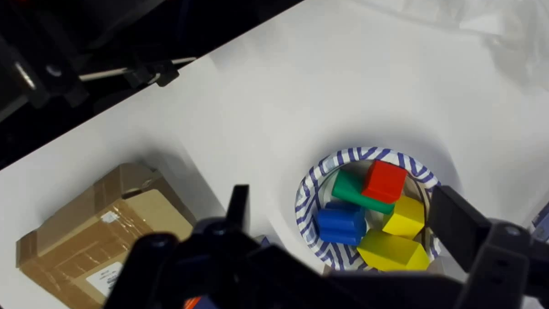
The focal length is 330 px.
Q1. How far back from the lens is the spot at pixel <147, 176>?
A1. It's roughly 0.39 m from the lens.

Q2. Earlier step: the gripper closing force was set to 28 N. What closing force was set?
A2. 28 N

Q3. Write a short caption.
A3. A robot gripper hovers over a patterned bowl of colourful blocks on a white surface.

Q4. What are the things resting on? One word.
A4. Table

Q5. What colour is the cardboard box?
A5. Brown

